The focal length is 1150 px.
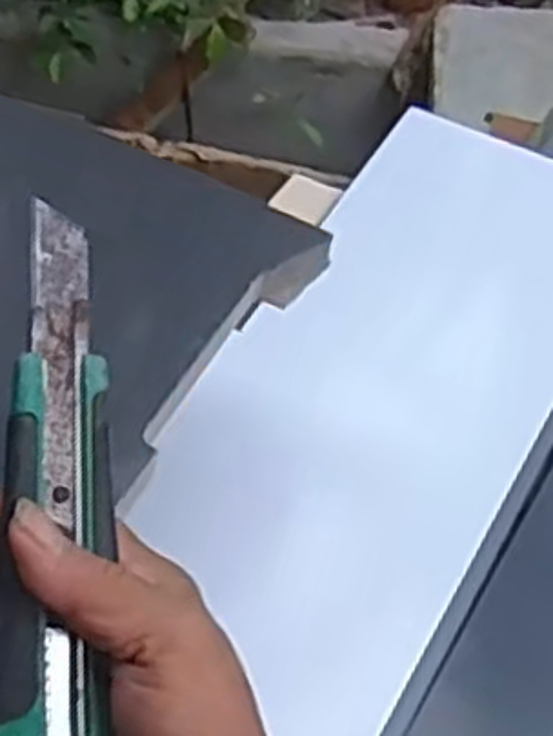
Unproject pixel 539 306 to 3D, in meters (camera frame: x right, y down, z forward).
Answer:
(0.141, -0.034, 0.638)

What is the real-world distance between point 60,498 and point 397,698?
0.719ft

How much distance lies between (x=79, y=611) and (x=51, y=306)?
0.307ft

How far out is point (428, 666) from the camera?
20.24 inches

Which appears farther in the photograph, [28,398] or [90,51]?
[90,51]

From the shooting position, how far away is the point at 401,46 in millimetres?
1755

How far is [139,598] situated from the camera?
1.047 feet

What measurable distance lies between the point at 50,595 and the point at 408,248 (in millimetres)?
384

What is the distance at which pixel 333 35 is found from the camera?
1752 millimetres

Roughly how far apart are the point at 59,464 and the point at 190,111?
4.514 feet

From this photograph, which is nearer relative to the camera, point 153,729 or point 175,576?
point 153,729

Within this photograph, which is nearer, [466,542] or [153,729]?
[153,729]

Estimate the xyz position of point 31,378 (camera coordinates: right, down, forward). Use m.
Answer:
(-0.074, 0.003, 0.342)

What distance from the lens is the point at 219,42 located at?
1.599 m

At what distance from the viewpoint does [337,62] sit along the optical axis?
5.726ft

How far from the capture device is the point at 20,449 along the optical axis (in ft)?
1.107

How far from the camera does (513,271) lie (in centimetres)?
65.2

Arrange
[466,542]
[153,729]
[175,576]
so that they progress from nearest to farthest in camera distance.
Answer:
[153,729], [175,576], [466,542]

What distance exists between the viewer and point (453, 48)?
1678 millimetres

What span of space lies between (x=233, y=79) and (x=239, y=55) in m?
0.038

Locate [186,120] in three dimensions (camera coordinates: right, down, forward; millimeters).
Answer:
(-133, -364, 1676)

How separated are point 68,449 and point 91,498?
1.7 cm

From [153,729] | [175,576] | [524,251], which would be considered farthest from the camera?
[524,251]
